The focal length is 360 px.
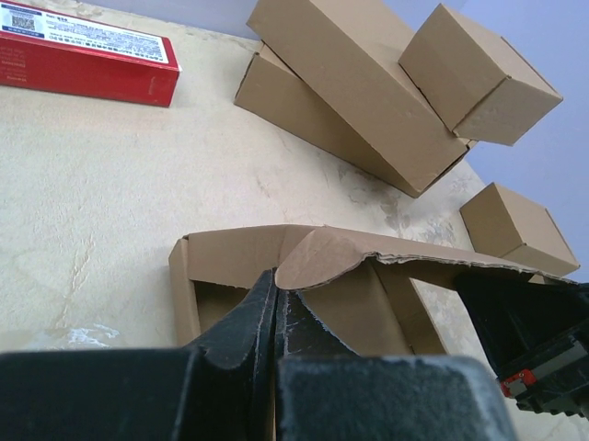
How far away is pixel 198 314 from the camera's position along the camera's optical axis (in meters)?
0.206

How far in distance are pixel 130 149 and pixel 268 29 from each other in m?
0.193

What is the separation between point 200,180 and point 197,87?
0.435 feet

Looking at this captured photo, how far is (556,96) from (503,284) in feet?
0.675

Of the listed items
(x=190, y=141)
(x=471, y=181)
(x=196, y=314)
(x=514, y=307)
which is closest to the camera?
(x=196, y=314)

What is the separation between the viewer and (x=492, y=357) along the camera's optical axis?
0.716ft

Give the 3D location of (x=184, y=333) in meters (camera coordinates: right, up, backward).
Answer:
(-0.067, -0.064, -0.207)

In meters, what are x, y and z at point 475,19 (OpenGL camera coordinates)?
(0.314, 0.367, -0.638)

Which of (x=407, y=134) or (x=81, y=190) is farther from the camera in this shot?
(x=407, y=134)

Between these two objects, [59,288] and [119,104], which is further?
[119,104]

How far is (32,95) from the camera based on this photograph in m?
0.276

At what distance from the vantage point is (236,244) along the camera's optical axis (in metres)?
0.175

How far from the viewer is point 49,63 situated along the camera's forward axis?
0.878 ft

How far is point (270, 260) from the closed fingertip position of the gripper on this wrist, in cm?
1.1

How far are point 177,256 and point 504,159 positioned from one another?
2.024 ft

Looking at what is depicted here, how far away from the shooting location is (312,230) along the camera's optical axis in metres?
0.129

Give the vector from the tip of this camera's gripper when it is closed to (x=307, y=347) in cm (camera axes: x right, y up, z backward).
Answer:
(1.0, -0.2, 7.2)

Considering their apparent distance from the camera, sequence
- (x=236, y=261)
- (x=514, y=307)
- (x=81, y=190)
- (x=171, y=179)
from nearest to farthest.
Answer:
(x=236, y=261), (x=514, y=307), (x=81, y=190), (x=171, y=179)

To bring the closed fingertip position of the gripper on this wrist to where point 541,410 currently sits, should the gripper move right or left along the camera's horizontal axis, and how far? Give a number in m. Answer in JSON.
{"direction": "right", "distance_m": 0.134}

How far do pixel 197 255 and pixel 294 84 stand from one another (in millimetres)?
244

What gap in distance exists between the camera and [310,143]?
42.4 cm

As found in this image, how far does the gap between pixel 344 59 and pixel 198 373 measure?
355 millimetres

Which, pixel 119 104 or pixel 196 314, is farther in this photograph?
pixel 119 104

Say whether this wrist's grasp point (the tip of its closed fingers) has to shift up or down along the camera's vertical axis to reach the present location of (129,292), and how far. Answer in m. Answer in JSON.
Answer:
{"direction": "down", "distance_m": 0.020}

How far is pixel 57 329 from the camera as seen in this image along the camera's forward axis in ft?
0.645

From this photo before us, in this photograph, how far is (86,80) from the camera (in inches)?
11.37

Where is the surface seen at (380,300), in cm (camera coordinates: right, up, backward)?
(6.6, -6.4, -29.7)
